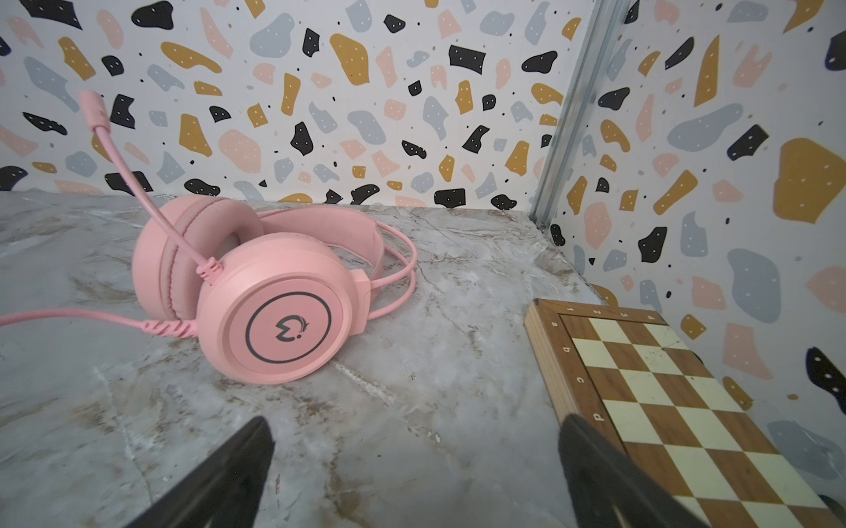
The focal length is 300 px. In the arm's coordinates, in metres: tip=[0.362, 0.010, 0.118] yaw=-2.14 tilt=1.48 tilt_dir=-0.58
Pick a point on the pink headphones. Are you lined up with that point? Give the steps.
Pink headphones: at (275, 302)
Going straight down, the gripper lands: below the image
Offset right in the image ~ -0.081 m
Offset up in the image ~ 0.088 m
Image right, in the arm's axes = (cos(yaw), sin(yaw)) = (cos(-2.14), sin(-2.14)) = (-0.539, -0.842)
Image up, in the arm's axes = (-sin(yaw), cos(yaw)) = (0.842, -0.539)
Move = offset right * image right + offset up * image up = -0.081 * (-0.539, -0.842) + 0.088 * (0.842, -0.539) = (0.118, 0.021) m
Goal = tip + move = (0.362, 0.010) + (0.118, 0.021) = (0.480, 0.031) m
Distance to move = sqrt(0.118**2 + 0.021**2) = 0.120 m
Lined up (within 0.02 m)? 0.120 >= 0.02, so no
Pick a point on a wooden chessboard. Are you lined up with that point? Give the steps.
Wooden chessboard: at (664, 387)
Going straight down, the gripper lands: below the image
Offset right in the image ~ 0.188 m
Offset up in the image ~ 0.080 m
Image right, in the arm's axes = (cos(yaw), sin(yaw)) = (cos(-2.14), sin(-2.14)) = (-0.539, -0.842)
Image up, in the arm's axes = (-sin(yaw), cos(yaw)) = (0.842, -0.539)
Move = offset right * image right + offset up * image up = 0.188 * (-0.539, -0.842) + 0.080 * (0.842, -0.539) = (-0.034, -0.201) m
Goal = tip + move = (0.362, 0.010) + (-0.034, -0.201) = (0.328, -0.191) m
Distance to move = sqrt((-0.034)**2 + (-0.201)**2) = 0.204 m
Lined up (within 0.02 m)? 0.204 >= 0.02, so no
